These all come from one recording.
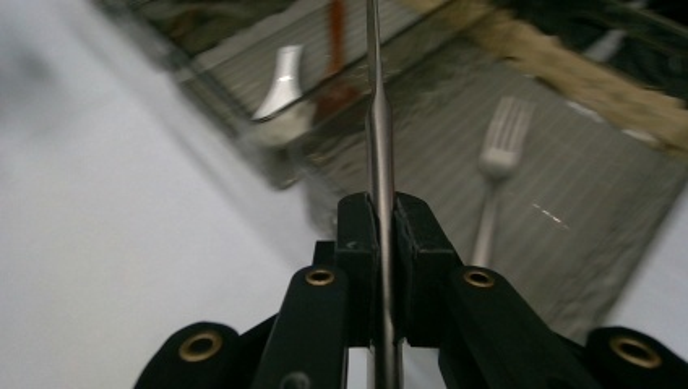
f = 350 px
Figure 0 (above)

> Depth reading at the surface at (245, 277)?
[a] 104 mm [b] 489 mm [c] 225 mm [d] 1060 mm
c
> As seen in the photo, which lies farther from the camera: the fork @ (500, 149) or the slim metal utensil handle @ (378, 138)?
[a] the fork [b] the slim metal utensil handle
a
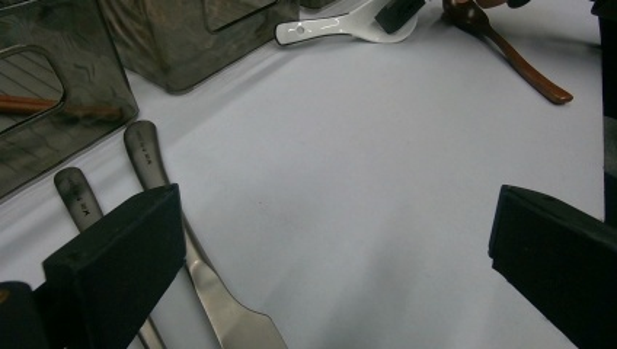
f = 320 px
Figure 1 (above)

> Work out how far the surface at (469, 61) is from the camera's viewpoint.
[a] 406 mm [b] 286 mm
b
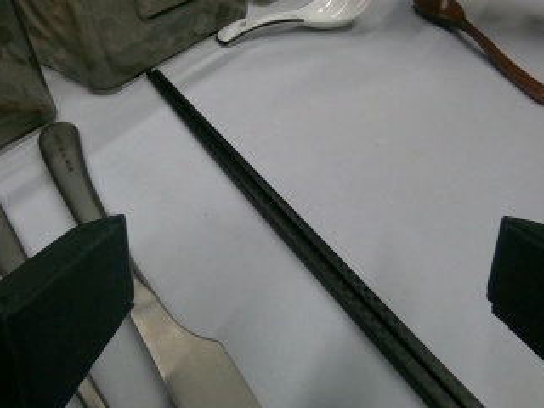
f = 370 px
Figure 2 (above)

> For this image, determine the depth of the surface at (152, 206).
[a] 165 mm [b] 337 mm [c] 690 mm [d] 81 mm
a
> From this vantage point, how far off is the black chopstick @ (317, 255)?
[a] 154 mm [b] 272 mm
a
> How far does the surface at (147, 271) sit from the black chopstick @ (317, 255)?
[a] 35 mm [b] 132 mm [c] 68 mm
c
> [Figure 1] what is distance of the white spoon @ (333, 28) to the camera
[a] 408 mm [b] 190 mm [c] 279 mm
c
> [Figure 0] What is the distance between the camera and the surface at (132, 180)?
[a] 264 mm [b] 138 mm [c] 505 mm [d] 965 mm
a
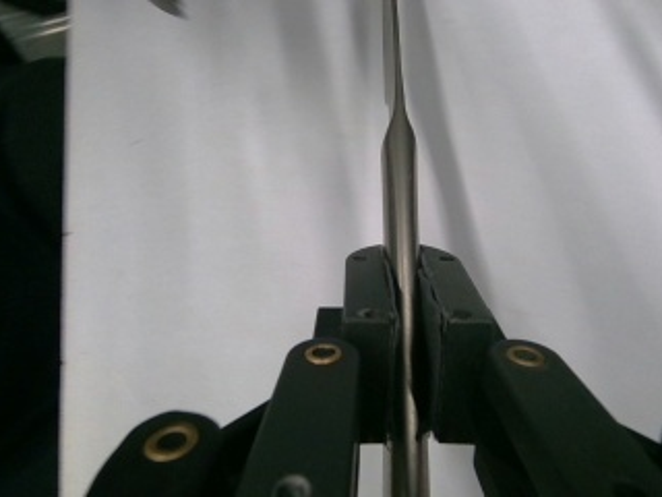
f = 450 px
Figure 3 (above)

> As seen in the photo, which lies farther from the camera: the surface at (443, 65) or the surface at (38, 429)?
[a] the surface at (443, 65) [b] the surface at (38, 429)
b
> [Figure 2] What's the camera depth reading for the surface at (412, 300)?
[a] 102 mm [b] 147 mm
b
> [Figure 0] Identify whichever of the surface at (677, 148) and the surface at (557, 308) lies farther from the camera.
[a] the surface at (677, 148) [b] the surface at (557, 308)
a
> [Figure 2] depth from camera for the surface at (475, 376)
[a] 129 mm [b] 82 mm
a
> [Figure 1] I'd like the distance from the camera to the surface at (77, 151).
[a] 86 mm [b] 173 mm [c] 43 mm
b
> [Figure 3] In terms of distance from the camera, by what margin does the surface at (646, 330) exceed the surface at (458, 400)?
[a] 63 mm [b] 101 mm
a
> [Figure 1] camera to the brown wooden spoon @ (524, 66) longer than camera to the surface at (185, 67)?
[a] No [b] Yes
b
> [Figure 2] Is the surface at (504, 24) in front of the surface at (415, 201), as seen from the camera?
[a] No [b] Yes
a
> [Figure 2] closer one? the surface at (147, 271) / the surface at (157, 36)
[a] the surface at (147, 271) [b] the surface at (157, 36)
a
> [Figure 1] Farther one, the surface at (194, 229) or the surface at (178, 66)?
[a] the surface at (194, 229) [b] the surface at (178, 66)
b
